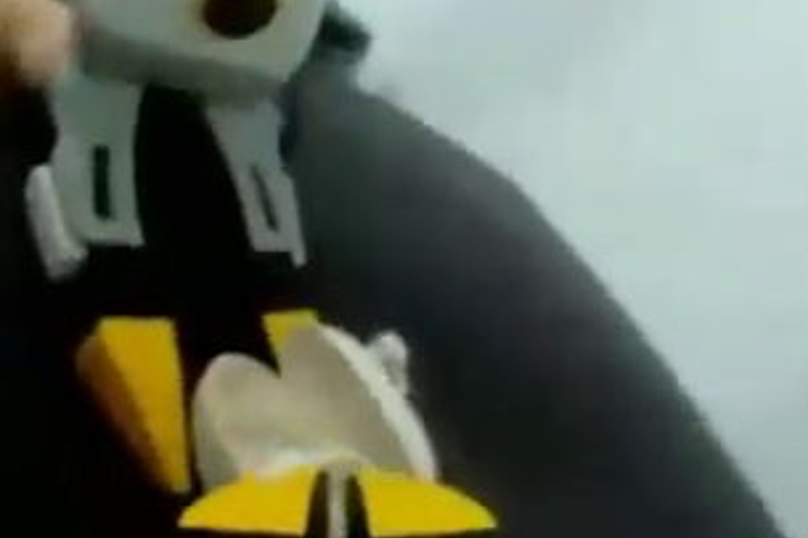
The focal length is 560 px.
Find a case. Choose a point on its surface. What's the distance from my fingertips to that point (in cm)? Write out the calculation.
Where the fingertips would meet: at (388, 441), depth ~ 12.8 cm
Case: at (300, 409), depth ~ 14.3 cm
Ahead = object depth - fingertip depth = 14.3 - 12.8 = 1.5 cm
Right of the fingertips ~ -2.2 cm
Down from the fingertips ~ -0.3 cm
Straight-line distance = sqrt(ahead**2 + right**2 + down**2) = sqrt(1.5**2 + (-2.2)**2 + (-0.3)**2) = 2.7 cm
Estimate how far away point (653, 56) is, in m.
0.713
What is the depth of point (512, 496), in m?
0.216
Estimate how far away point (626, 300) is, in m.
0.666
